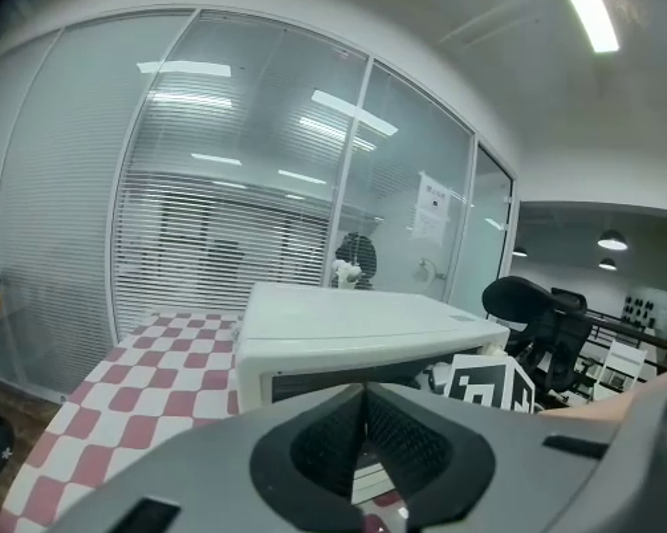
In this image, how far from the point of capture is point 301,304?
0.28 metres

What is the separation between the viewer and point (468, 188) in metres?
1.33

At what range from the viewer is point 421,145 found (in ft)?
3.74

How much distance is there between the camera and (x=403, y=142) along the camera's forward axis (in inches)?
43.04

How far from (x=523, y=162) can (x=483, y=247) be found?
1337 millimetres

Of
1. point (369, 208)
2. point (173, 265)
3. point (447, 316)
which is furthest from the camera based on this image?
point (369, 208)

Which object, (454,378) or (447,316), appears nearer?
(454,378)

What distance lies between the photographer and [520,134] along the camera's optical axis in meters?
1.54

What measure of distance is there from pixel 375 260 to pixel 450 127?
1.20m

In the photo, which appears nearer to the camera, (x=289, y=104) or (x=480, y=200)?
(x=289, y=104)

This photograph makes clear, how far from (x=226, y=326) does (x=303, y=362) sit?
2.432 ft

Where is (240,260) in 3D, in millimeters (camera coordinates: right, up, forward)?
(-436, 31, 914)

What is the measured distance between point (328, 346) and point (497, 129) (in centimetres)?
248.1

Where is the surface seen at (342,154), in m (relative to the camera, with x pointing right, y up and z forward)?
(0.038, 0.591, 0.988)

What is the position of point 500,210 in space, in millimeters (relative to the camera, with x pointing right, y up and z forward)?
(1692, 616, 1619)

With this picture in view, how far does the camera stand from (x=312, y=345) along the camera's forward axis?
16.6 cm

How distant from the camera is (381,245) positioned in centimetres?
114.6

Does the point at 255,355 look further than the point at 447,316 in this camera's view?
No

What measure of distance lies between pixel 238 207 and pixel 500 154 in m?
2.29

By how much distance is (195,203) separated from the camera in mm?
810

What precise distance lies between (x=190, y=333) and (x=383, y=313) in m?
0.71

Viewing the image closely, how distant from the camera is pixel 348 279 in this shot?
769 mm

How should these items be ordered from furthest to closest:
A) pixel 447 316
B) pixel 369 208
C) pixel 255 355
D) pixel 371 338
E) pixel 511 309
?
pixel 369 208 → pixel 511 309 → pixel 447 316 → pixel 371 338 → pixel 255 355
